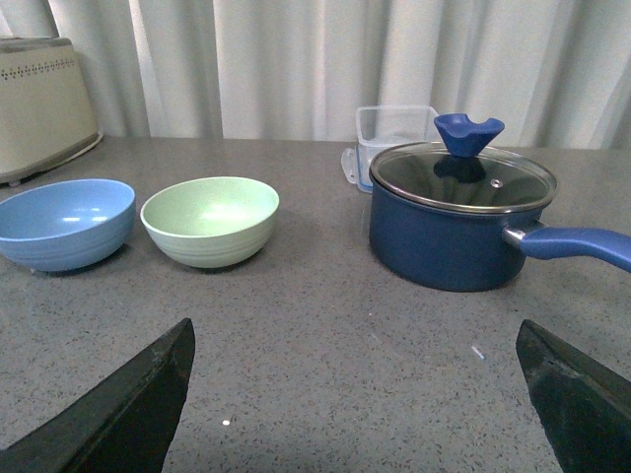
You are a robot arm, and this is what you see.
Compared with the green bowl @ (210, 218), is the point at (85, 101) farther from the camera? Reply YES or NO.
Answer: YES.
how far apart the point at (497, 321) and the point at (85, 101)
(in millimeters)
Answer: 755mm.
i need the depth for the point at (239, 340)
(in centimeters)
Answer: 30.7cm.
